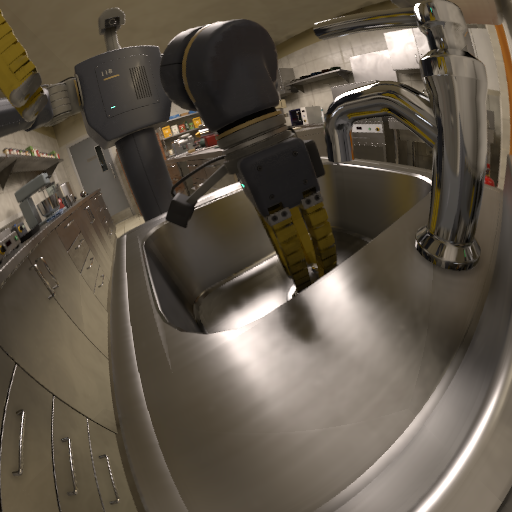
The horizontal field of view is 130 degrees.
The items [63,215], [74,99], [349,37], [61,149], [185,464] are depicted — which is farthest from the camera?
[61,149]

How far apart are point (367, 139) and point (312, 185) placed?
2.708 meters

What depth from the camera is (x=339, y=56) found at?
7.367ft

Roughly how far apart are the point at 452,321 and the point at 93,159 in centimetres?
514.5

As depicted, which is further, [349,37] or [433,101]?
[349,37]

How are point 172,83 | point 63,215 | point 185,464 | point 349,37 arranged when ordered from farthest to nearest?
point 349,37, point 63,215, point 172,83, point 185,464

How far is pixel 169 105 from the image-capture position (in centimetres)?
59.5

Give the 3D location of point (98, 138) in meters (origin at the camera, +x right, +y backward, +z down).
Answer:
(-0.503, -0.527, -0.375)

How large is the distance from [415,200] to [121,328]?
0.345 metres

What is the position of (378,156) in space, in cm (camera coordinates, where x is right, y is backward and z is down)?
(141.8, -217.0, -115.2)

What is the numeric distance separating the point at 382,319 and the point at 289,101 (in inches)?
184.52

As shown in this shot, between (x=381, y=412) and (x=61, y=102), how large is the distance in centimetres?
83.4

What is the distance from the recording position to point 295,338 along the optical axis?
90 millimetres

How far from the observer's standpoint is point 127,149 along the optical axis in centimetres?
58.4

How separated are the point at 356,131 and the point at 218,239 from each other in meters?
2.725

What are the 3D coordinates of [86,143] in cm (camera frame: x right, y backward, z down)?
(-339.2, -321.6, -225.1)

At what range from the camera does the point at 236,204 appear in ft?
1.052

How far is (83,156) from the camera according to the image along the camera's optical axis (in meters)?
3.284

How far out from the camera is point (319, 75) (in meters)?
2.468

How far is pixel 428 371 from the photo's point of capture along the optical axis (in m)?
0.058

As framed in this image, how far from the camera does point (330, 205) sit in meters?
0.387

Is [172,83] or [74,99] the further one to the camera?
[74,99]

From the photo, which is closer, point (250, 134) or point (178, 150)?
point (250, 134)
